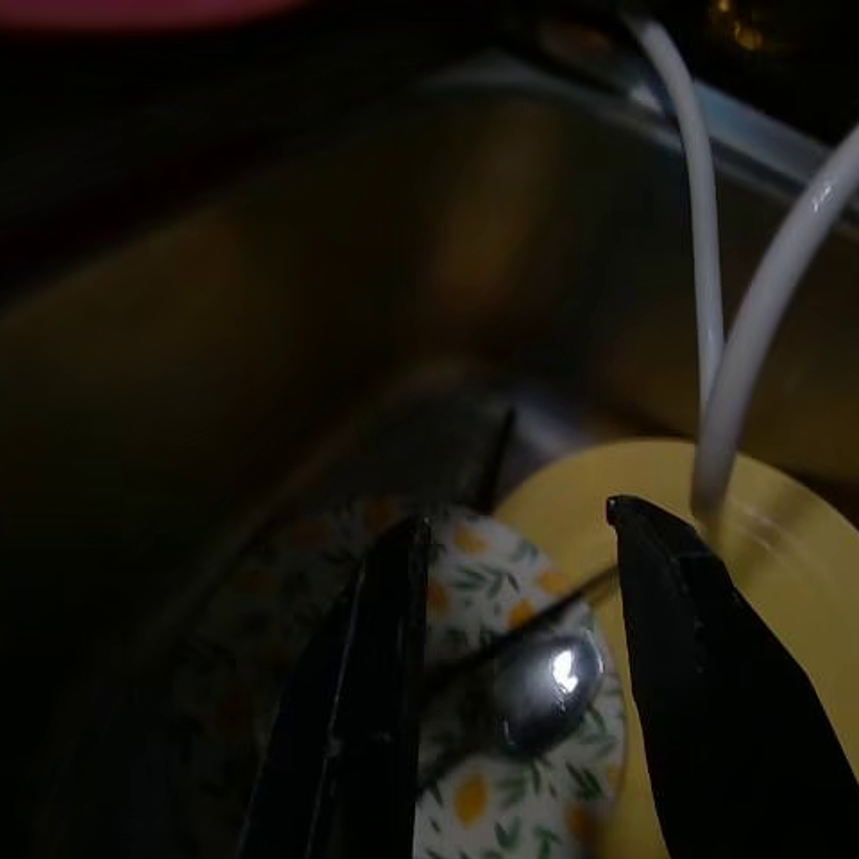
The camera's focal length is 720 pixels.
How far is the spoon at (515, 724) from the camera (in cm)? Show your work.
Real size ≈ 3.3 cm
Opposite edges: (480, 698), (549, 749)
Size in the image = √((549 − 480)² + (749 − 698)²) = 86 px
Distance = focal length × real size / size in the image = 720 × 3.3 / 86 = 27.6 cm
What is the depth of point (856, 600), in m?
0.318
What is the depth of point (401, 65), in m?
0.262
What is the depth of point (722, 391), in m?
0.192
